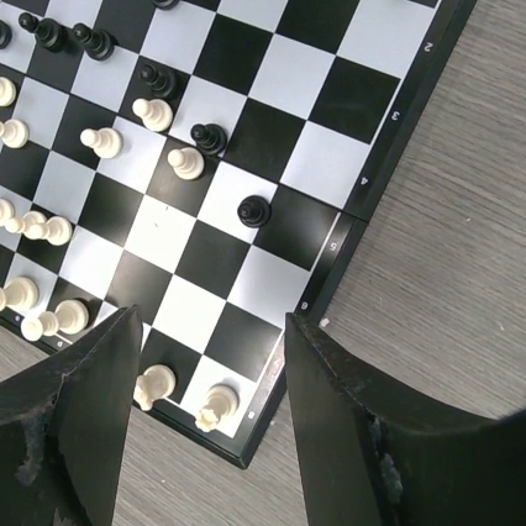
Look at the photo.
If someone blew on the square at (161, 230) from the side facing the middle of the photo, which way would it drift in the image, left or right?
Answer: Left
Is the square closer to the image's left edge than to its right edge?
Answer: Yes
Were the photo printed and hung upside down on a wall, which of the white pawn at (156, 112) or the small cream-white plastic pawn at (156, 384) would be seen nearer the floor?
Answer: The white pawn
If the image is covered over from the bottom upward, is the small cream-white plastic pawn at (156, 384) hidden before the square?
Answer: Yes
